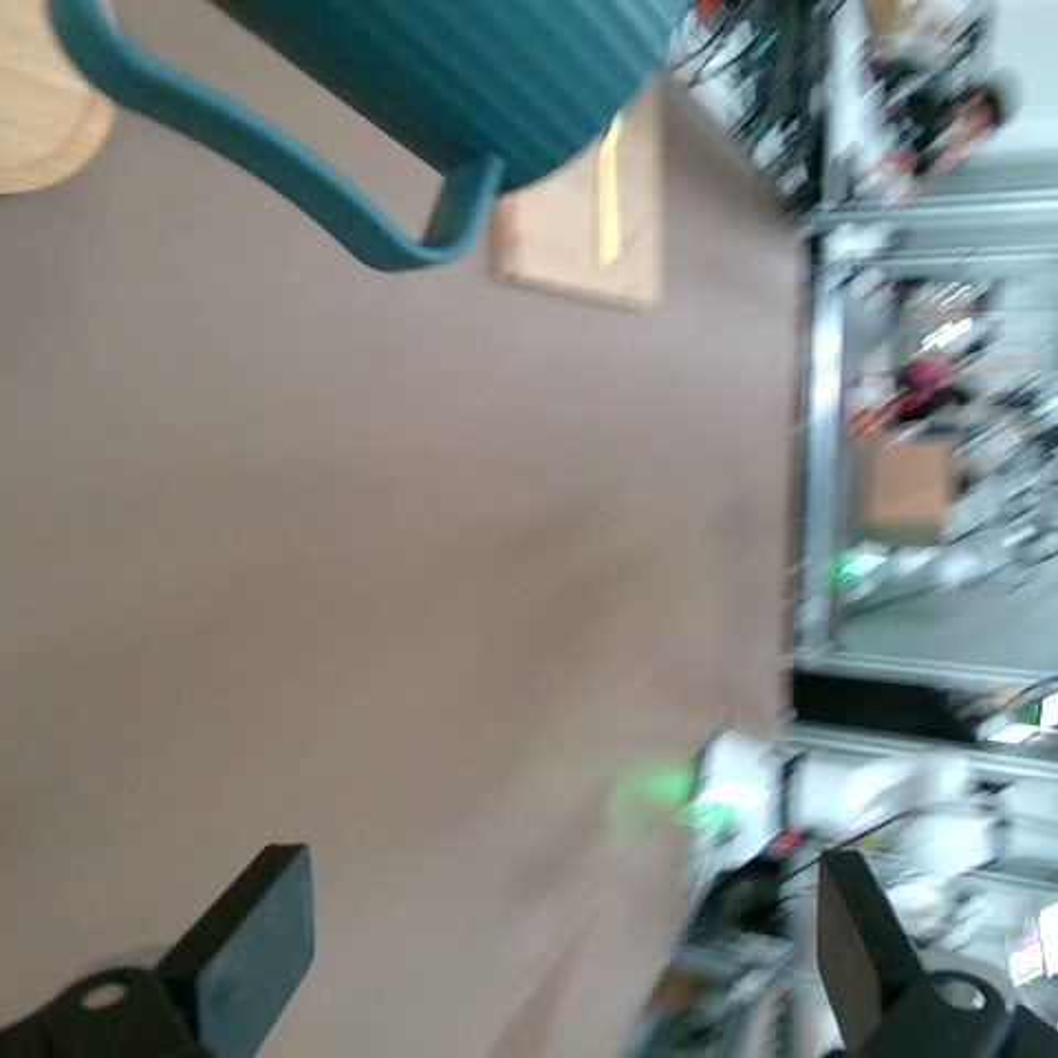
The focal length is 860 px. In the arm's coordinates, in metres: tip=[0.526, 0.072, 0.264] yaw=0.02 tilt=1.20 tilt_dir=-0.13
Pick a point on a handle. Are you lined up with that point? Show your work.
Handle: at (155, 89)
Going straight down, the gripper lands: left of the image
Offset right in the image ≈ -0.023 m (measured parallel to the ground, though from here the point appears right of the landing spot)
Offset up in the image ≈ 0.137 m
Image right, in the arm's axes = (cos(yaw), sin(yaw)) = (cos(0.02), sin(0.02)) = (1.000, 0.020)
Image up, in the arm's axes = (-sin(yaw), cos(yaw)) = (-0.020, 1.000)
Move = offset right × image right + offset up × image up = -0.023 × (1.000, 0.020) + 0.137 × (-0.020, 1.000) = (-0.026, 0.137) m
Target = tip + move = (0.526, 0.072) + (-0.026, 0.137) = (0.500, 0.209) m
Distance to move = √((-0.026)² + 0.137²) = 0.139 m
Lined up (within 0.02 m)? 0.139 ≥ 0.02, so no
